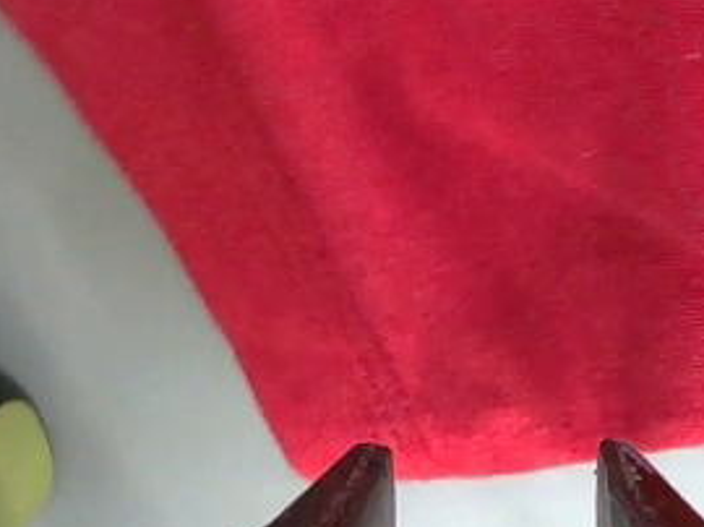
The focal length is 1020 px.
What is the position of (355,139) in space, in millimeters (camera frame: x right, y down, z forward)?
(1, -16, 136)

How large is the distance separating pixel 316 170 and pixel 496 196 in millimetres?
25

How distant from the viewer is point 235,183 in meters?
0.15

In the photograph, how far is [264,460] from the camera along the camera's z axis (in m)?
0.20

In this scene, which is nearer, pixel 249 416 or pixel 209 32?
pixel 209 32

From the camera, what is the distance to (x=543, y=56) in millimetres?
120

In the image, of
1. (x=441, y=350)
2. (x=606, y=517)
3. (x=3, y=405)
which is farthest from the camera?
(x=3, y=405)

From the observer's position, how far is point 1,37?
15.4 cm

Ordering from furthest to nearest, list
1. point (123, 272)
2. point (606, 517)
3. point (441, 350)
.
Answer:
1. point (123, 272)
2. point (441, 350)
3. point (606, 517)

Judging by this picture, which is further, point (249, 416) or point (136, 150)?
point (249, 416)

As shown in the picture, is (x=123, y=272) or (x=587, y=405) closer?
(x=587, y=405)

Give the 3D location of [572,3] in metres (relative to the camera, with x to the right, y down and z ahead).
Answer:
(0.025, -0.029, 0.114)

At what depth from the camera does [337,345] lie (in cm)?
16.4

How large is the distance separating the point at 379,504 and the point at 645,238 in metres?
0.05

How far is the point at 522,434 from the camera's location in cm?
16.1

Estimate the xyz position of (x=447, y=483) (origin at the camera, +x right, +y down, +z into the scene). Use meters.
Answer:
(0.018, 0.041, 0.187)

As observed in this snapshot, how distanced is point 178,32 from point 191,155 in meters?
0.02

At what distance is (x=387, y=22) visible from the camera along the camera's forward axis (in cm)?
12.3

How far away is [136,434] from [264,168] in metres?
0.09

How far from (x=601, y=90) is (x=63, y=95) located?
0.264 ft

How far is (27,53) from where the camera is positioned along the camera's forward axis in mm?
154

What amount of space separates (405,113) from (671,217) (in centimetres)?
3.7

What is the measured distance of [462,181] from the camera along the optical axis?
138 millimetres
